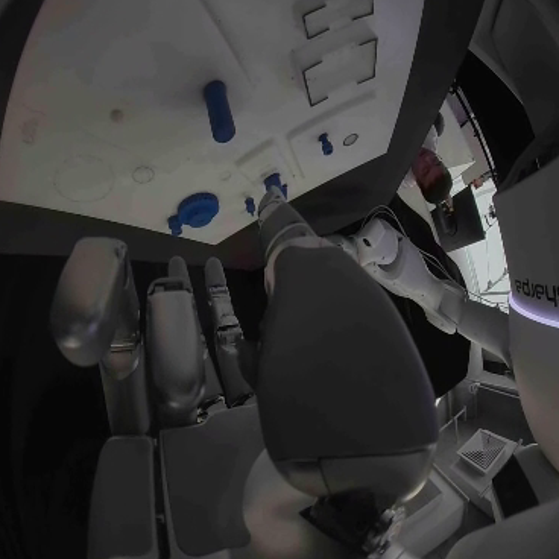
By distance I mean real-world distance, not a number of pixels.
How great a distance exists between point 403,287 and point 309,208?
29.9cm

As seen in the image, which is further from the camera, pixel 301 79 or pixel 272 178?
pixel 272 178

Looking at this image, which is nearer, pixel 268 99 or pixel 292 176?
pixel 268 99

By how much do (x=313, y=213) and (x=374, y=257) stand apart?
0.168 meters

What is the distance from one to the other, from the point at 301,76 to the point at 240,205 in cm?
20.1

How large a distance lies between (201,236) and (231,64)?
0.287 meters

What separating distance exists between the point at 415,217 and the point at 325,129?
4.758ft

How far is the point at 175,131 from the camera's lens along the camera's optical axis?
0.139m

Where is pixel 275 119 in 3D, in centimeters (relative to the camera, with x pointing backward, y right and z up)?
(-18.8, -0.2, 13.3)

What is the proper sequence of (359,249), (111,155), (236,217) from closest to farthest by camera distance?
(111,155)
(236,217)
(359,249)

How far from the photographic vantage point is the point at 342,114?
202 mm

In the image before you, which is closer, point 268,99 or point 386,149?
point 268,99

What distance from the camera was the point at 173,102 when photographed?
0.377 ft

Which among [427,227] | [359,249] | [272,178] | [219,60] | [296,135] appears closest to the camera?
[219,60]

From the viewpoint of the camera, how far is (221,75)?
11.4 cm

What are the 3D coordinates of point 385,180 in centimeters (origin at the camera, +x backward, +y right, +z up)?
(-44.8, 26.2, 19.5)

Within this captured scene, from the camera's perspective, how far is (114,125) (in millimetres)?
101

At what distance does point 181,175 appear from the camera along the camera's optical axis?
0.203 metres

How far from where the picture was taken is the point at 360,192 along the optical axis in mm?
475

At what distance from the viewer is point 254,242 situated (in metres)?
0.524

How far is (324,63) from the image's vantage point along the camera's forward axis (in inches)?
4.91

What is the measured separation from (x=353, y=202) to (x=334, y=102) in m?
0.363

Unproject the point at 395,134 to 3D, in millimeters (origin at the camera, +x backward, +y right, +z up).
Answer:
(-280, 196, 192)
